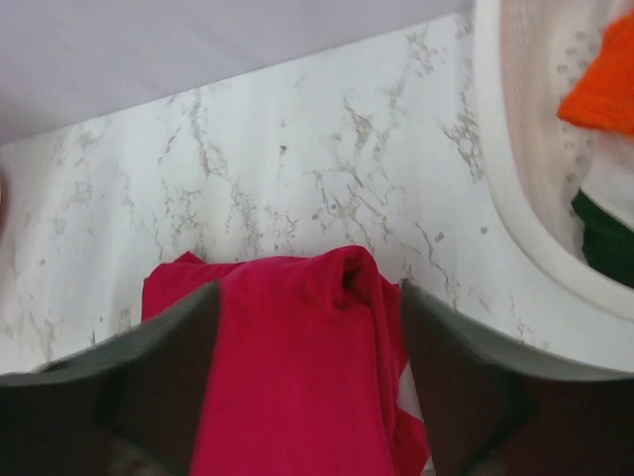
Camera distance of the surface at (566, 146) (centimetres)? 22.7
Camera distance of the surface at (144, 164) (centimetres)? 39.2
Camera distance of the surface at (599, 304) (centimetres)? 13.4
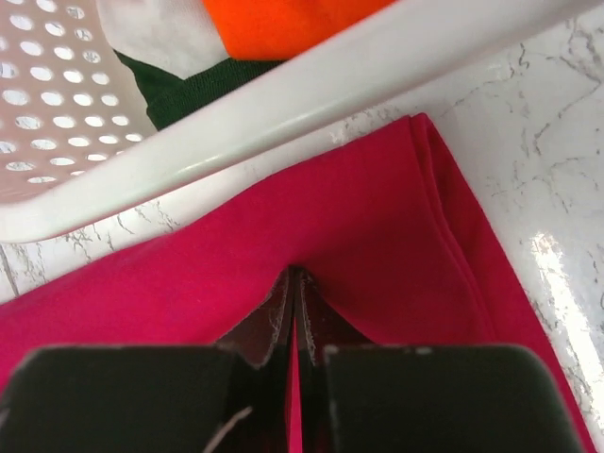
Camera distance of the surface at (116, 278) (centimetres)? 19.3
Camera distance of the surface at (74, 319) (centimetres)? 21.3
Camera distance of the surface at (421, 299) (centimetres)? 12.9
